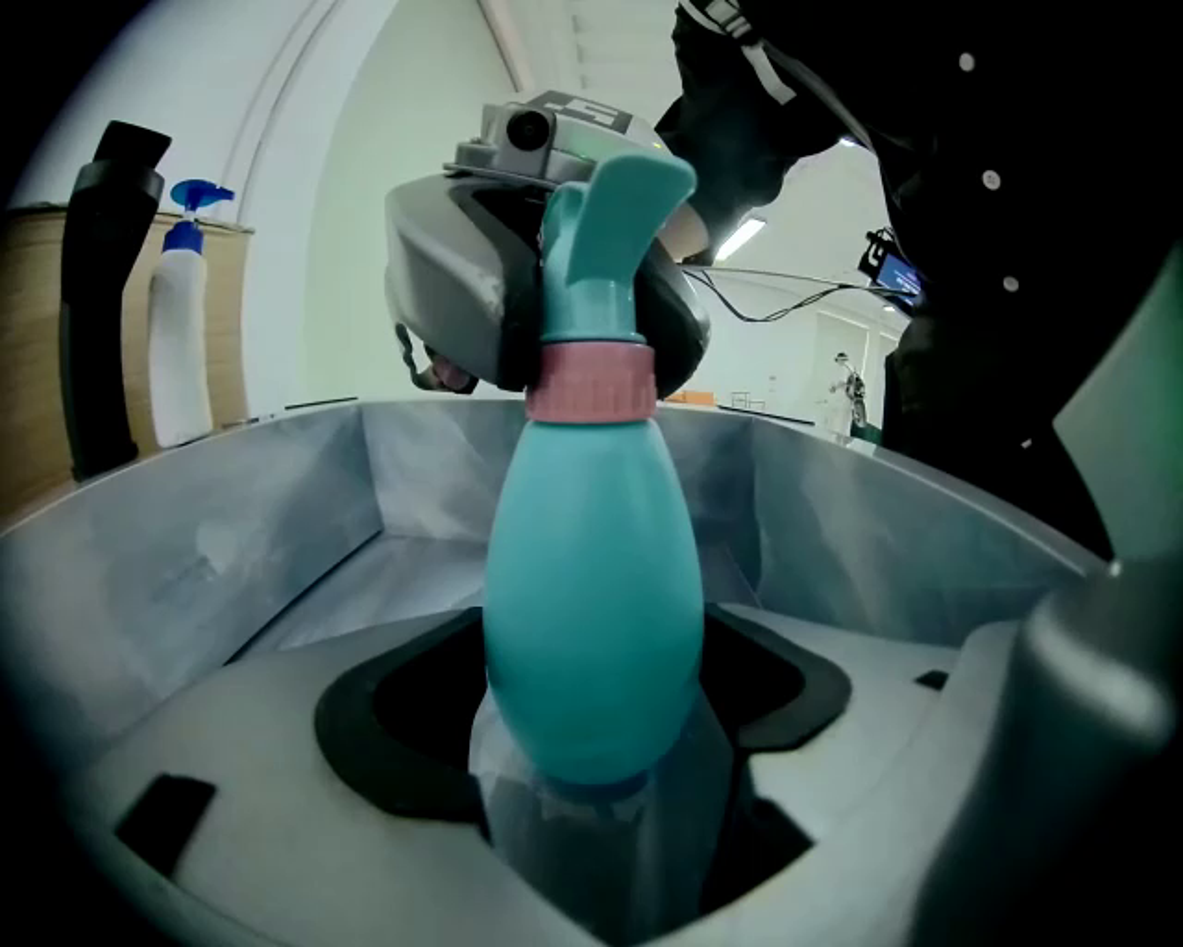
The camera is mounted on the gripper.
Query: How wide do my fingers need to spread to hold the pink nozzle at x=588, y=383?
Result: Close to 13 millimeters.
Query: What's the as-the-crow-flies distance from the pink nozzle at x=588, y=383 to the spray bottle at x=594, y=583?
Result: Somewhere around 33 millimeters.
Query: How long is the pink nozzle at x=588, y=383, measured along its longest visible side?
Result: Around 20 millimeters, longest side.
Query: Tell me how far into the scene the spray bottle at x=594, y=583 sits, measured from the camera.
Result: The spray bottle at x=594, y=583 sits about 45 millimeters away.
